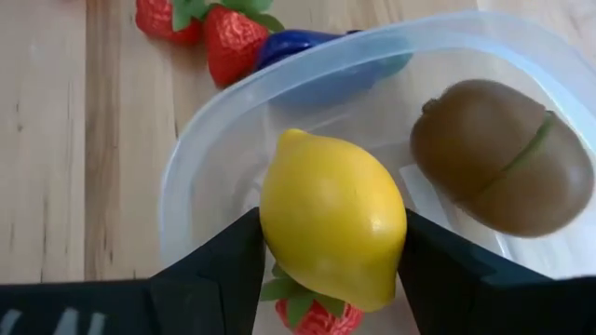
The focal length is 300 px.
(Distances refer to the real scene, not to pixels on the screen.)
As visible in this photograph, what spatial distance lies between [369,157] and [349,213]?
1.9cm

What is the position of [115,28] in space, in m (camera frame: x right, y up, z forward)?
(-0.103, 0.076, 0.162)

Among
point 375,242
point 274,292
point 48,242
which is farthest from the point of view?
point 48,242

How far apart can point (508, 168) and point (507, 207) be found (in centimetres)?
1.5

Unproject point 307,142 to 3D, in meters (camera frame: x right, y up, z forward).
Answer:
(0.001, 0.007, 0.086)

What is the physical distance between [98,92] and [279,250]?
13.7cm

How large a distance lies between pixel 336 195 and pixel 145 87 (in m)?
0.130

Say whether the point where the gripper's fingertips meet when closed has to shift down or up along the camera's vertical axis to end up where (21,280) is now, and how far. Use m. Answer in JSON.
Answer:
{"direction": "down", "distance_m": 0.030}

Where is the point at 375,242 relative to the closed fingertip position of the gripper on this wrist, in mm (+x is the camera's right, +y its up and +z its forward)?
(7, 0, -35)

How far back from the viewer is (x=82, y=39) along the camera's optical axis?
0.159m

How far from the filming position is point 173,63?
0.159m

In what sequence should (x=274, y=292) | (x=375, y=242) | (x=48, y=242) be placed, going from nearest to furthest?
(x=375, y=242) < (x=274, y=292) < (x=48, y=242)

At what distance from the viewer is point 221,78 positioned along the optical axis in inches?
5.97

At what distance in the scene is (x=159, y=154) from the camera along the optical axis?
0.147 m

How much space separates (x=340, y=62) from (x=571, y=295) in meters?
0.119

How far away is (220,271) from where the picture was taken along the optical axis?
63mm

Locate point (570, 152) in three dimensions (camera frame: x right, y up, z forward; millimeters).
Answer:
(104, 7, 117)

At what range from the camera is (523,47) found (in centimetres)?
17.3

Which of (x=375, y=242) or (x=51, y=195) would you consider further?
(x=51, y=195)

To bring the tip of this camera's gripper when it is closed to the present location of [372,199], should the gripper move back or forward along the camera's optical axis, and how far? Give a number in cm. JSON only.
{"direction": "back", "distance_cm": 3.4}

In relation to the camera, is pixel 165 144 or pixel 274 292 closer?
pixel 274 292

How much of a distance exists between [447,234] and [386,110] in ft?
0.303

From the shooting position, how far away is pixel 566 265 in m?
0.145

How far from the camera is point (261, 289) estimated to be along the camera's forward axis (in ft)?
0.317

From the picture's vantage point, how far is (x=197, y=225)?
0.140m

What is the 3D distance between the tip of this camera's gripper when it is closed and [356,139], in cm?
5.9
